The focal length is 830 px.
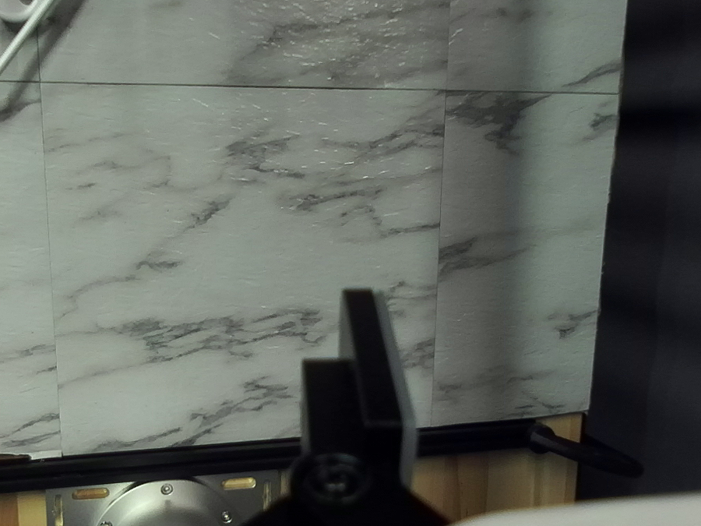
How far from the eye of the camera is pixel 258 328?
25.77 inches

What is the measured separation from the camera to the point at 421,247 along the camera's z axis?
69.2 cm

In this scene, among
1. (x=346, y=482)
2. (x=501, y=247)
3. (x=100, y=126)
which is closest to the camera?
(x=346, y=482)

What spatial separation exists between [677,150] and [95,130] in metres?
0.549

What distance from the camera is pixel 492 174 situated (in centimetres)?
70.5

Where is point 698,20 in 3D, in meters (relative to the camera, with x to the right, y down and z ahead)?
(0.310, -0.216, 0.799)

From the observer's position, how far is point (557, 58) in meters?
0.709

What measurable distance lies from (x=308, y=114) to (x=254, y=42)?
0.067 meters

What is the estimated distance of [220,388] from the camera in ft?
2.137

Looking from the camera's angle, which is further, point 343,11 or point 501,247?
point 501,247

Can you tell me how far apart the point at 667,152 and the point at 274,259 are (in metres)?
0.423

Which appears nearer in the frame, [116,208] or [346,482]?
[346,482]

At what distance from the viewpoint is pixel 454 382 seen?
0.720 metres

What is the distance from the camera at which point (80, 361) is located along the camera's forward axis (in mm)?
611

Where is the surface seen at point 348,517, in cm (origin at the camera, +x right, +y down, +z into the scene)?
(0.0, 3.0, 9.5)

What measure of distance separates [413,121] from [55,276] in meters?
0.303

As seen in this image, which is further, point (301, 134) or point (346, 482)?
point (301, 134)

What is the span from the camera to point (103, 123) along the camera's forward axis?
594 millimetres

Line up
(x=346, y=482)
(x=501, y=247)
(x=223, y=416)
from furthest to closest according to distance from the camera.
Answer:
(x=501, y=247)
(x=223, y=416)
(x=346, y=482)

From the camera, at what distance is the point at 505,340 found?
73.1cm

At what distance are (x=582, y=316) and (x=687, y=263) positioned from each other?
0.147m

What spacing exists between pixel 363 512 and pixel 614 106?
0.692 m

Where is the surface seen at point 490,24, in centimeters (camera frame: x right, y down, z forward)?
(10.8, -18.7, 68.5)
